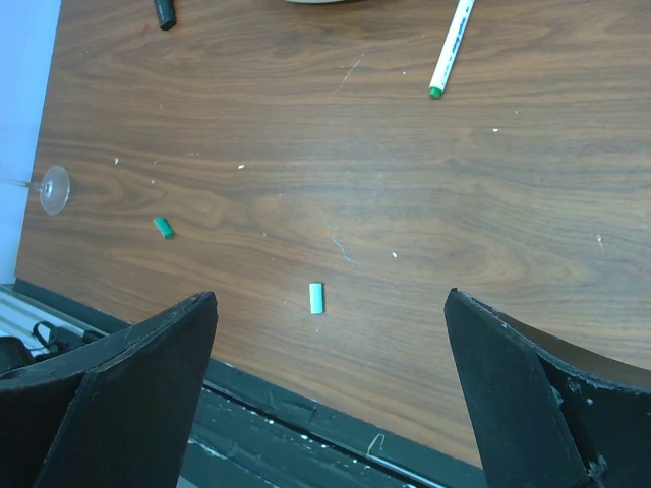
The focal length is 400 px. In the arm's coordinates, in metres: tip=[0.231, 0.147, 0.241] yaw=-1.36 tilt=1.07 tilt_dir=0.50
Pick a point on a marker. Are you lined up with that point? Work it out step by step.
Marker: at (460, 20)
Spot straight below the gripper: (453, 298)
Error right in the image ≈ 0.020 m
Error up in the image ≈ 0.245 m
Image right, in the arm's axes = (cos(yaw), sin(yaw)) = (cos(-1.36), sin(-1.36)) = (0.209, -0.978)
Image up, in the arm's axes = (-sin(yaw), cos(yaw)) = (0.978, 0.209)
Move = error right * image right + error up * image up = 0.020 * (0.209, -0.978) + 0.245 * (0.978, 0.209) = (0.244, 0.032) m
Target = tip + move = (0.231, 0.147) + (0.244, 0.032) = (0.475, 0.179) m
Length of the move = sqrt(0.244^2 + 0.032^2) = 0.246 m
Lined up (within 0.02 m)? 0.246 >= 0.02, so no
